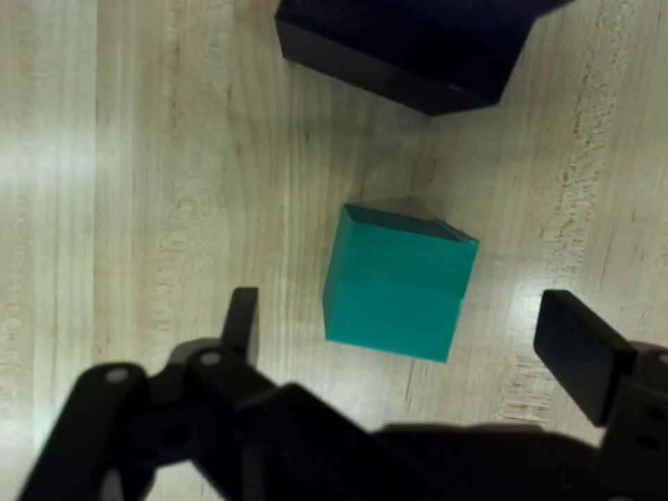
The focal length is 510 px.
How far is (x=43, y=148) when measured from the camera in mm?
205

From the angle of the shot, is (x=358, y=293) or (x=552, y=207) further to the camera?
(x=552, y=207)

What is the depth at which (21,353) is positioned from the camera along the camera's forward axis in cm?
22.2

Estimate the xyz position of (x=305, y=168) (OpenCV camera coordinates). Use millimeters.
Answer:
(-12, -35, 213)

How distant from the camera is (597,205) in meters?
0.225

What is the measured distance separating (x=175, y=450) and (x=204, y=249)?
118 mm

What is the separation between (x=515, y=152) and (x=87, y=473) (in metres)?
0.196

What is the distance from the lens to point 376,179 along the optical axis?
0.710 ft

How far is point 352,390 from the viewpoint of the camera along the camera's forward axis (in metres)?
0.237

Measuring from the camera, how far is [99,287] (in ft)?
0.716

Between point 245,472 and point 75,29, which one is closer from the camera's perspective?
point 245,472

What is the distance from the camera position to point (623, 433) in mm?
88

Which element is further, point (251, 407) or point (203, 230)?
point (203, 230)

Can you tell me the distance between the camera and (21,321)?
0.720ft

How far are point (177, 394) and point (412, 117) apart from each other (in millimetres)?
150

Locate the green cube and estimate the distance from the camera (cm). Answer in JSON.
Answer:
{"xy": [396, 289], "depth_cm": 17.8}

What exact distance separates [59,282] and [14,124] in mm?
68

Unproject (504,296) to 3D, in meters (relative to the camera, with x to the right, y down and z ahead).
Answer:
(0.075, 0.021, 0.232)
